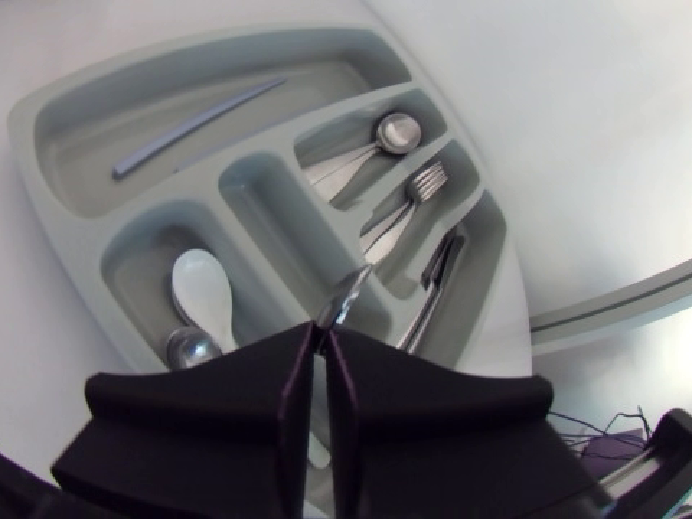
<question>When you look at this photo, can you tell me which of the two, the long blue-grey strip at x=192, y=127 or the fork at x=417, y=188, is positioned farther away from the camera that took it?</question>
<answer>The fork lies farther out.</answer>
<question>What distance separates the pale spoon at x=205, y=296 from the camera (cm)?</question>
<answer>Roughly 15 cm.</answer>
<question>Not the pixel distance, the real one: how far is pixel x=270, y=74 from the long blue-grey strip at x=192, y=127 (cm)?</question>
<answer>It's about 10 cm.</answer>
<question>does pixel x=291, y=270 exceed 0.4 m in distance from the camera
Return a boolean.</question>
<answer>False</answer>
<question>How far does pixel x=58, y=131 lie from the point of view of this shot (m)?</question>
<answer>It's about 0.11 m away.</answer>
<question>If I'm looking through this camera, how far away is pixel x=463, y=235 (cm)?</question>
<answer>36 cm from the camera.</answer>
